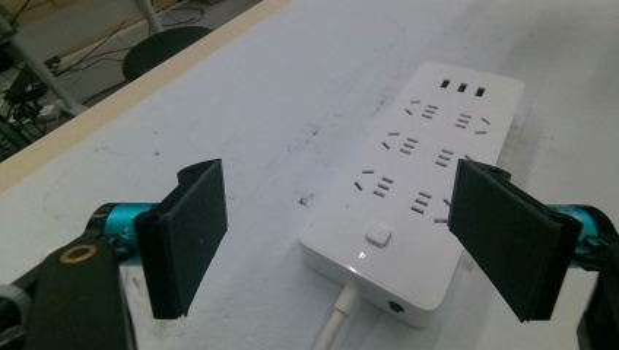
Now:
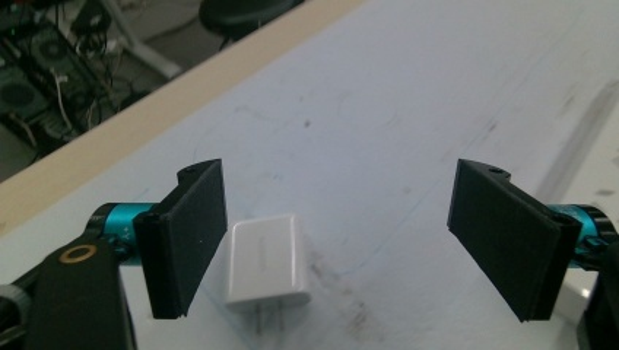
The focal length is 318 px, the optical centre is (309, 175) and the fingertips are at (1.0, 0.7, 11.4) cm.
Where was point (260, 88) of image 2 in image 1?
[123, 127]
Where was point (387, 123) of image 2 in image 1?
[226, 142]
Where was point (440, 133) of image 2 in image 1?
[269, 144]
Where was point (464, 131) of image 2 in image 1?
[289, 140]
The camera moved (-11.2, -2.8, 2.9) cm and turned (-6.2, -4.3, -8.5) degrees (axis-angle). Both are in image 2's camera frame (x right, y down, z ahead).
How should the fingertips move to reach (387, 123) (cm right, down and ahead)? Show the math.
In image 1: (226, 142)
Lens distortion: small
Without the rotation = (226, 142) rotated by (6.2, 4.3, 8.5) degrees = (258, 97)
Disparity in x = 258 - 387 = -129 px
Pixels from centre = 258 - 309 = -51 px
Depth = (focal length * move right - pixels from centre * move ahead) / disparity = (318 * (-11.2) - (-51) * 2.9) / (-129) = (-3561.6 - (-147.9)) / (-129) = -3413.7 / (-129) = 26.5 cm
Right of the camera = (x - centre x) * depth / focal length = (387 - 309) * 26.5 / 318 = 6.5 cm
Down from the camera = (y - centre y) * depth / focal length = (123 - 175) * 26.5 / 318 = -4.3 cm
Offset = (right, down, depth) - fingertips = (6.5, -4.3, 26.5) - (1.0, 0.7, 11.4) = (5.5, -5.0, 15.1) cm
Between the fingers? no
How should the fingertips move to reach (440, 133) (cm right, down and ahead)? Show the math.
In image 1: (269, 144)
Lens distortion: small
Without the rotation = (269, 144) rotated by (6.2, 4.3, 8.5) degrees = (300, 105)
Disparity in x = 300 - 440 = -140 px
Pixels from centre = 300 - 309 = -9 px
Depth = (focal length * move right - pixels from centre * move ahead) / disparity = (318 * (-11.2) - (-9) * 2.9) / (-140) = (-3561.6 - (-26.1)) / (-140) = -3535.5 / (-140) = 25.3 cm
Right of the camera = (x - centre x) * depth / focal length = (440 - 309) * 25.3 / 318 = 10.4 cm
Down from the camera = (y - centre y) * depth / focal length = (133 - 175) * 25.3 / 318 = -3.3 cm
Offset = (right, down, depth) - fingertips = (10.4, -3.3, 25.3) - (1.0, 0.7, 11.4) = (9.4, -4.0, 13.9) cm
Between the fingers? no
